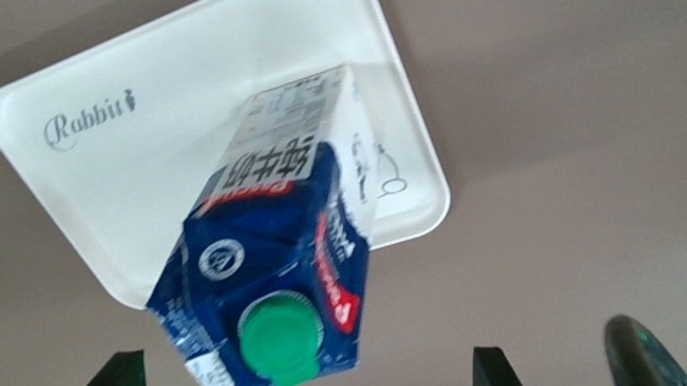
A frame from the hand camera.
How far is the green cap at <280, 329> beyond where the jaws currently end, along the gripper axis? 0.050 meters along the approach axis.
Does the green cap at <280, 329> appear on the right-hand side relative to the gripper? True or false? False.
